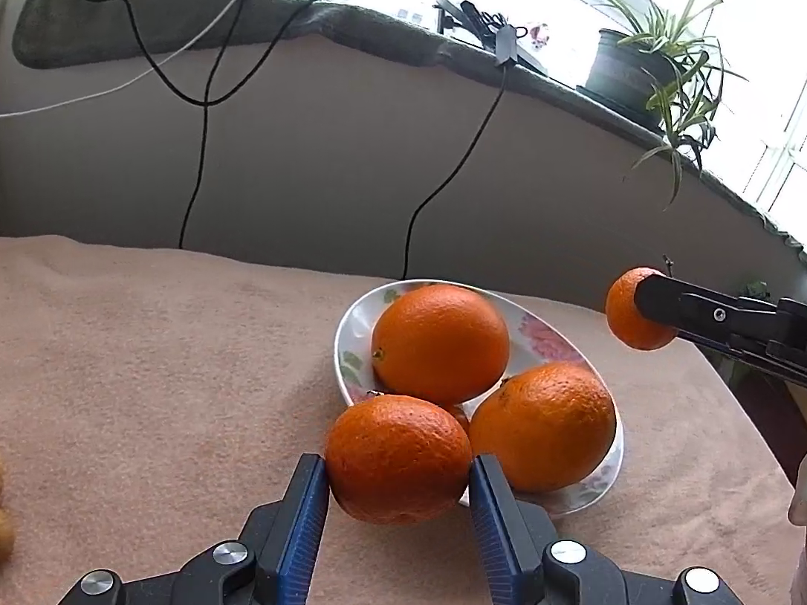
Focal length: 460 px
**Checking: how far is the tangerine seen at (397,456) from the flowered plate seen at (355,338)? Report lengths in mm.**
about 146 mm

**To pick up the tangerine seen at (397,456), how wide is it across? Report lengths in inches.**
about 1.5 in

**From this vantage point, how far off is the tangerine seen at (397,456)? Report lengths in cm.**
about 10.8 cm

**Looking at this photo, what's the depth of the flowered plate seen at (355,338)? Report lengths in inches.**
about 9.8 in

